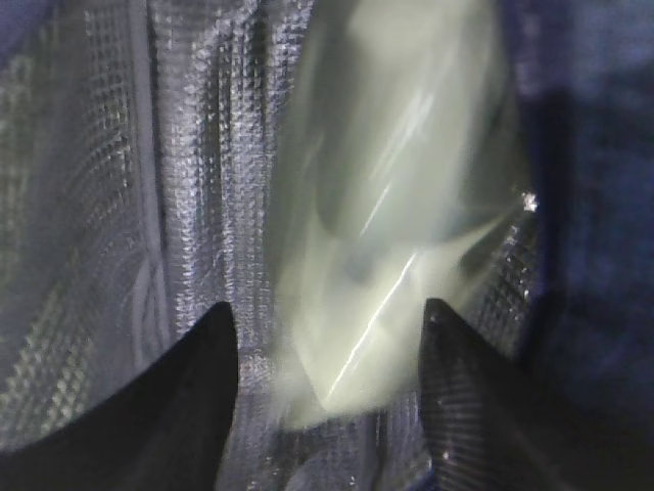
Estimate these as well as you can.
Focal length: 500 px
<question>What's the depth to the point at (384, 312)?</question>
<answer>Roughly 0.196 meters</answer>
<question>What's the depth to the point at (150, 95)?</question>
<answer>Roughly 0.194 meters</answer>
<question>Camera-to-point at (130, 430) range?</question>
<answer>Roughly 0.068 meters</answer>
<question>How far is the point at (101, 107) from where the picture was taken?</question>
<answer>Roughly 0.201 meters</answer>
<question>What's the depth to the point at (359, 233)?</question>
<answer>Roughly 0.194 meters</answer>
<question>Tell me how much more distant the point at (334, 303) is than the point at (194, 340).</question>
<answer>Roughly 0.105 meters</answer>
